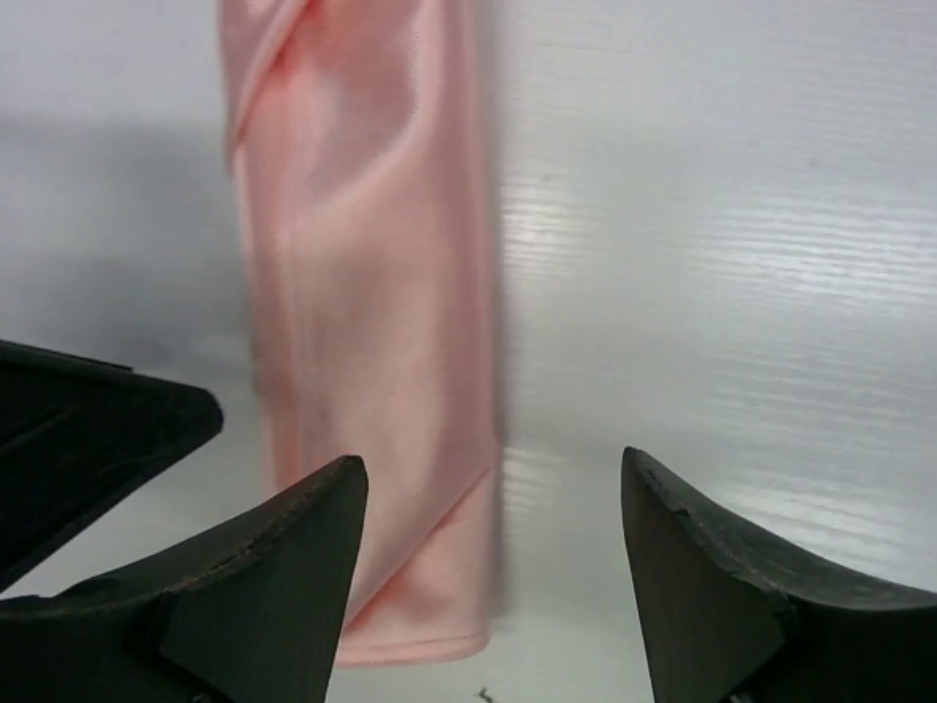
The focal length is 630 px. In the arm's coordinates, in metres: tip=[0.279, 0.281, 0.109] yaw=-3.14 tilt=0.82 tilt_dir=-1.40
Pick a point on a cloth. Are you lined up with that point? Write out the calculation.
Cloth: at (356, 123)
Spot straight below the gripper: (541, 425)
Error right in the picture ≈ -0.058 m
Error up in the picture ≈ 0.103 m
Picture right, in the arm's axes = (cos(yaw), sin(yaw)) = (cos(-3.14), sin(-3.14)) = (-1.000, -0.002)
Picture up, in the arm's axes = (-sin(yaw), cos(yaw)) = (0.002, -1.000)
Move = error right × picture right + error up × picture up = -0.058 × (-1.000, -0.002) + 0.103 × (0.002, -1.000) = (0.058, -0.103) m
New position = tip + move = (0.279, 0.281) + (0.058, -0.103) = (0.337, 0.178) m
Distance to move = √(0.058² + (-0.103)²) = 0.118 m
Lined up (within 0.02 m)? 0.118 ≥ 0.02, so no
